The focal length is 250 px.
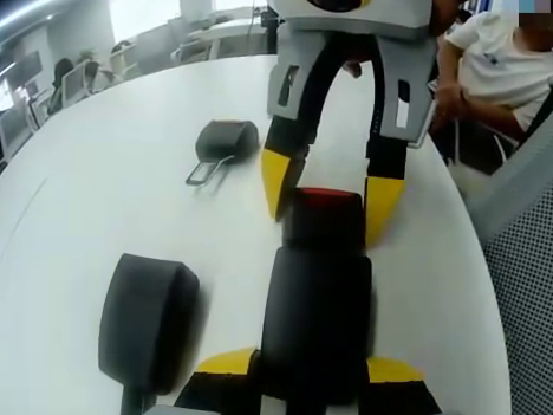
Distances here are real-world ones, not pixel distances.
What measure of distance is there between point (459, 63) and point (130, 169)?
1.03 metres

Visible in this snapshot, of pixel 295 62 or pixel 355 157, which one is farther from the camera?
pixel 355 157

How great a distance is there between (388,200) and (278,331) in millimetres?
94

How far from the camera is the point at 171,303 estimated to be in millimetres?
112

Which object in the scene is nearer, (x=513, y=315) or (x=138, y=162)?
(x=513, y=315)

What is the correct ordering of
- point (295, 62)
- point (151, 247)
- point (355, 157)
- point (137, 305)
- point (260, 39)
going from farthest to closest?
point (260, 39) → point (355, 157) → point (151, 247) → point (295, 62) → point (137, 305)

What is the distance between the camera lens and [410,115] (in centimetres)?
11.6

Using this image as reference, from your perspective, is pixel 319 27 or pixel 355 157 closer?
pixel 319 27

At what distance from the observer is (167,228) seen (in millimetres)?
177

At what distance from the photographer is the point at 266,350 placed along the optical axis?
92mm

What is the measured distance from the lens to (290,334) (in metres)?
0.09

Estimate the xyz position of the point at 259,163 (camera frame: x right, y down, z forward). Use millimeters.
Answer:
(-16, -39, 220)

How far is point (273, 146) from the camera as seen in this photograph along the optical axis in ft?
0.51

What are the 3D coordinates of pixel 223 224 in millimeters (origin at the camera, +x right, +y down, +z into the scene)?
(-38, 11, 176)

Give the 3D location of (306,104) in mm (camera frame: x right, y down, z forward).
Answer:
(17, -64, 145)

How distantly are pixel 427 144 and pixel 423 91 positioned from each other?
0.528ft

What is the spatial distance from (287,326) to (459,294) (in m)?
0.12

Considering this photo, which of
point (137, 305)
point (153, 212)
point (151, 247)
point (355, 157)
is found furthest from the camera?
point (355, 157)

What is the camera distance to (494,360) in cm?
8.8

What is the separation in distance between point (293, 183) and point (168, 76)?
1.725ft

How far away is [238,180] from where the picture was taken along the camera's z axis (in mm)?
207

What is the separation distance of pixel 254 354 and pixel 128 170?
23.4cm

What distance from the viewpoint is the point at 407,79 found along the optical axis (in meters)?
0.11
